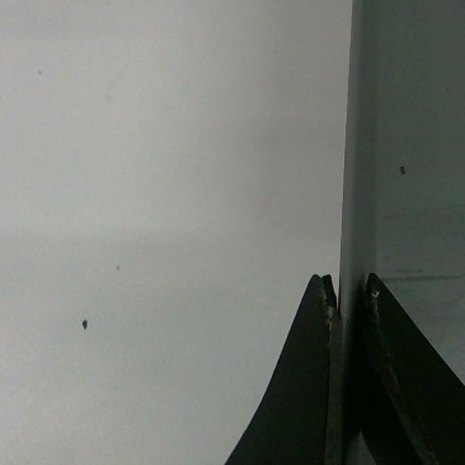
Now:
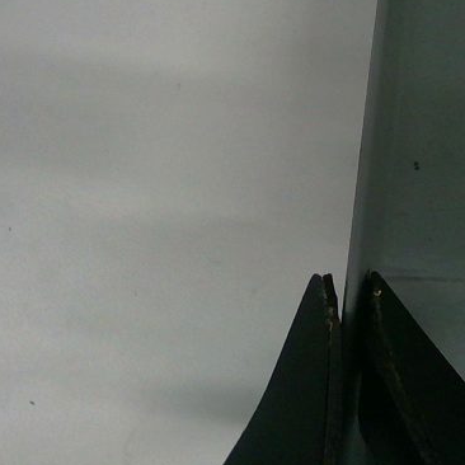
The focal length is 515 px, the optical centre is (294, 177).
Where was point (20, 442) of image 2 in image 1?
[22, 114]
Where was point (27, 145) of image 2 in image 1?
out of view
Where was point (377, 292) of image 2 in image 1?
on the gripper
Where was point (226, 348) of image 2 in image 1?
[166, 50]
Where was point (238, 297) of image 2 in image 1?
[172, 21]
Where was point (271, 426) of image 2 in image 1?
on the gripper
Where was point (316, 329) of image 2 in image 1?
on the gripper
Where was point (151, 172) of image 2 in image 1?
out of view
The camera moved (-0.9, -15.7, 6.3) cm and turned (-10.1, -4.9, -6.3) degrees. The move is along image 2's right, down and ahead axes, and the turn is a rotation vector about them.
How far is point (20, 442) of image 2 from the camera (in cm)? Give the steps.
In image 1: (22, 114)
Lens distortion: too large to triangulate
Depth ≈ 15.4 cm
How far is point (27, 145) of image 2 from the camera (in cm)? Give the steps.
In image 1: out of view, so can't triangulate
Depth ≈ 17.4 cm
